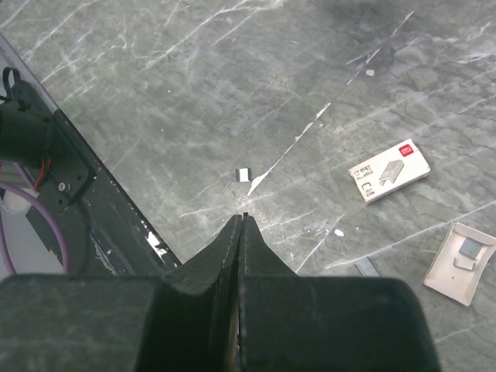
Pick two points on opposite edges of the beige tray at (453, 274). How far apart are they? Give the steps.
True size ≈ 5.1 cm
Edge pixels: (445, 295), (476, 230)
Size in pixels = √((476 − 445)² + (295 − 230)²) = 72 px
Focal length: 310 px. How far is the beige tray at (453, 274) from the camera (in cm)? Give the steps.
Distance = focal length × true size / size in pixels = 310 × 5.1 / 72 = 22.0 cm
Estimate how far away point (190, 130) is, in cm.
32.3
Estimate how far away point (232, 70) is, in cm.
31.3
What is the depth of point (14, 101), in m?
0.402
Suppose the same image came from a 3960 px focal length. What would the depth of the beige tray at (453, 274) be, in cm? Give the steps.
Distance = focal length × true size / size in pixels = 3960 × 5.1 / 72 = 280.5 cm
